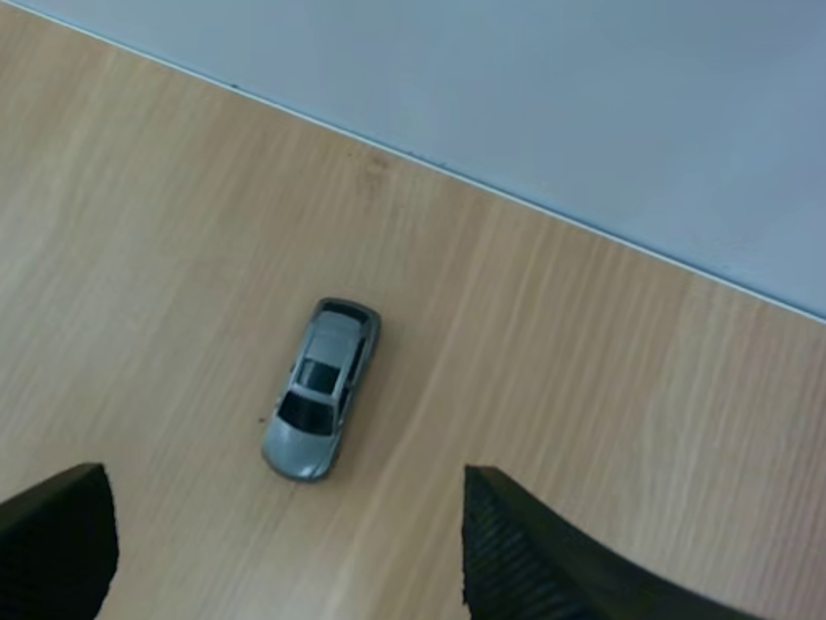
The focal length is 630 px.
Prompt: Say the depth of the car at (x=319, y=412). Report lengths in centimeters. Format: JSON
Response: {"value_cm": 21.8}

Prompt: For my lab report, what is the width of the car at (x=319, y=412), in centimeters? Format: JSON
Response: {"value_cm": 2.3}

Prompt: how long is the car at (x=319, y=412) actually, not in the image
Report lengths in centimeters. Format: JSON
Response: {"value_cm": 6.6}

